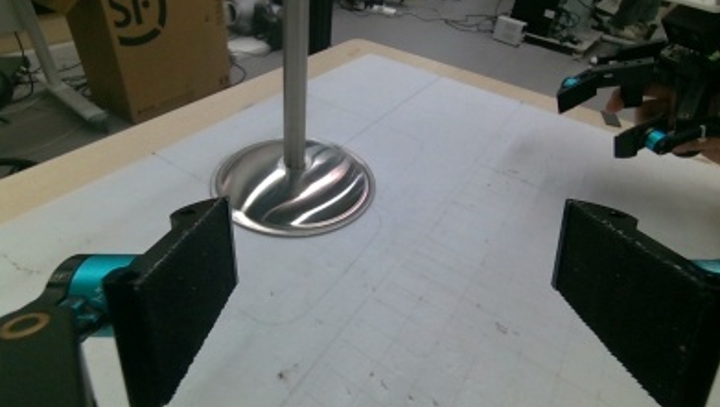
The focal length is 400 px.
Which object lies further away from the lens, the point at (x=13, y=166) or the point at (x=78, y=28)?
point at (x=78, y=28)

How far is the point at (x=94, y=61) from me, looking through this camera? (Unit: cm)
144.3

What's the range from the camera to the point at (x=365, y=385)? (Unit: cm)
22.9

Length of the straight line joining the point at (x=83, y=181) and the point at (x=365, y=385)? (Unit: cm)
31.0

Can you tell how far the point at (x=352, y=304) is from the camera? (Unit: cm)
27.0

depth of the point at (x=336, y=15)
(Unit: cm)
298.1

